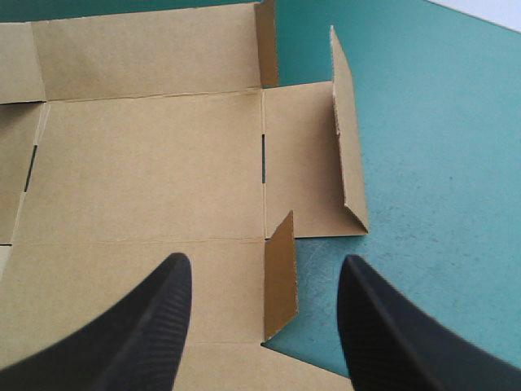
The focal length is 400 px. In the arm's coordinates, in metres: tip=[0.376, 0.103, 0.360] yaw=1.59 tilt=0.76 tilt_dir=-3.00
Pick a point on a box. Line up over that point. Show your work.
Box: pixel (152, 147)
Spot straight below the gripper: (288, 321)
Offset right in the image ≈ -0.158 m
Offset up in the image ≈ 0.192 m
Image right, in the arm's axes = (cos(yaw), sin(yaw)) = (cos(1.59), sin(1.59)) = (-0.019, 1.000)
Image up, in the arm's axes = (-sin(yaw), cos(yaw)) = (-1.000, -0.019)
Move = offset right × image right + offset up × image up = -0.158 × (-0.019, 1.000) + 0.192 × (-1.000, -0.019) = (-0.189, -0.162) m
New position = tip + move = (0.376, 0.103) + (-0.189, -0.162) = (0.187, -0.059) m
Distance to move = √((-0.189)² + (-0.162)²) = 0.249 m
Lined up to begin with (within 0.02 m)? 0.249 ≥ 0.02, so no
